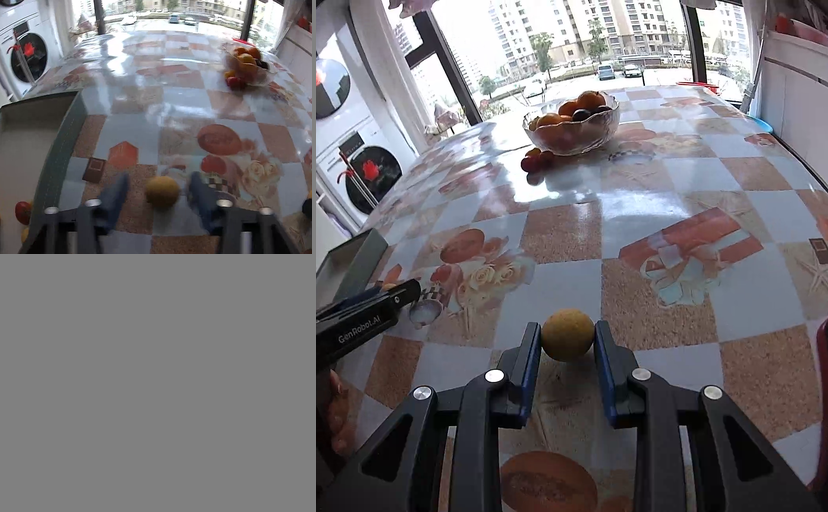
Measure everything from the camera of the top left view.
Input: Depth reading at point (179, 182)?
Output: Roughly 12.1cm.
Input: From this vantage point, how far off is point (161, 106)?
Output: Roughly 18.4cm.
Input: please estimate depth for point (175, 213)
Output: Roughly 10.3cm.
